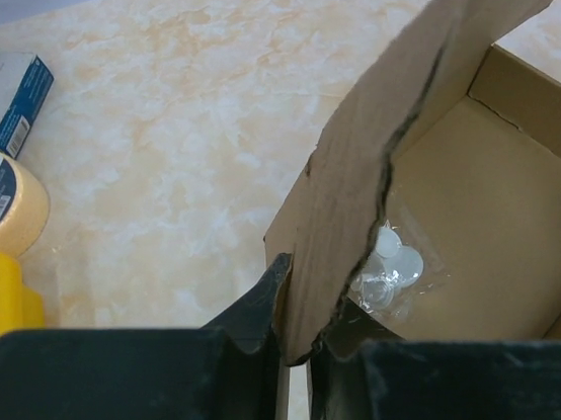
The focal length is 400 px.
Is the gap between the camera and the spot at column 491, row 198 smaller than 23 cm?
no

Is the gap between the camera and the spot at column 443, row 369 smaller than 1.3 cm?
no

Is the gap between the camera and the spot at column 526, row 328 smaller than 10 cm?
no

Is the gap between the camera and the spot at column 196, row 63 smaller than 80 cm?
yes

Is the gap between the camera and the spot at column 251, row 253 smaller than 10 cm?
no

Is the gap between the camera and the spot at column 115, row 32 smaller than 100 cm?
yes

